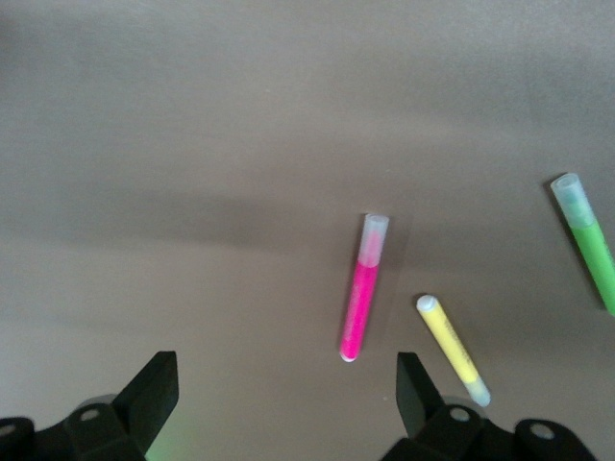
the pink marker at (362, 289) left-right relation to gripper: Right.
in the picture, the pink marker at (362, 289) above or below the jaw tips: Above.
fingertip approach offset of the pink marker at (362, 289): 11.2cm.
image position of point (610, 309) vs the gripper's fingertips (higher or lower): Higher.
